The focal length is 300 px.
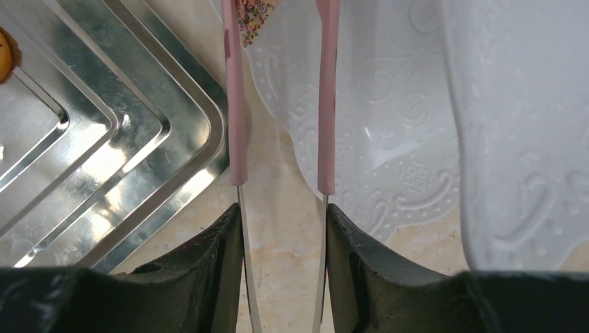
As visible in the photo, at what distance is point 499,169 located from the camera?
0.716ft

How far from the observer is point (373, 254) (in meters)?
0.09

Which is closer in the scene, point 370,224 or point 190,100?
point 190,100

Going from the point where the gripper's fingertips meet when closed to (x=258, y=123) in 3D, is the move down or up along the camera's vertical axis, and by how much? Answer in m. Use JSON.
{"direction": "up", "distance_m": 0.051}

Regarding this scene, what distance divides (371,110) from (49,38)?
206mm

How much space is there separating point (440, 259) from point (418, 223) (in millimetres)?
39

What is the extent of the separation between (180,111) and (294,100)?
7.4cm

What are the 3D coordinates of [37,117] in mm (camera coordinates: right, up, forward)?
(-162, 32, 186)

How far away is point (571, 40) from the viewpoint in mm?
205

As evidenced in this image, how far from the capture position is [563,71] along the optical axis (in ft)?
0.69

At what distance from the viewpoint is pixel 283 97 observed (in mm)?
194

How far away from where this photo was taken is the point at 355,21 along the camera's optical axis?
0.19 metres

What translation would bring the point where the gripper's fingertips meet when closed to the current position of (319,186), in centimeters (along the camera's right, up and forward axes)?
(1.9, 0.9, 3.8)

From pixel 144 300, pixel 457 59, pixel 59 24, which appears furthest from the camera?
pixel 457 59

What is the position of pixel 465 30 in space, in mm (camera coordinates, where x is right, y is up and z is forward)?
(116, 94, 202)

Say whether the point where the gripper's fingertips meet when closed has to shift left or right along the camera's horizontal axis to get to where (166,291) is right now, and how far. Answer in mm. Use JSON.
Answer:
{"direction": "left", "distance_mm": 19}

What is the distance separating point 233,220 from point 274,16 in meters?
0.13

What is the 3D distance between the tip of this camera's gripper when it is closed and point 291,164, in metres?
0.07

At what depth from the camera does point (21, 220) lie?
0.20m

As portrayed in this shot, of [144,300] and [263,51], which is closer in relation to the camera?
[144,300]

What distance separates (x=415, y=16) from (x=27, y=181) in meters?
0.27

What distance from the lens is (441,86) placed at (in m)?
0.21

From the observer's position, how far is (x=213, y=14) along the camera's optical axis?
187mm

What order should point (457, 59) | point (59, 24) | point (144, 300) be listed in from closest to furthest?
point (144, 300) < point (59, 24) < point (457, 59)

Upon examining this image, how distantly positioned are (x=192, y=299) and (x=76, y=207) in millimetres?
180

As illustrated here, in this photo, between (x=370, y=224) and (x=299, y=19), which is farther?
(x=370, y=224)

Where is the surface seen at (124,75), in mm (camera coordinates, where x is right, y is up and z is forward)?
(-107, 59, 187)
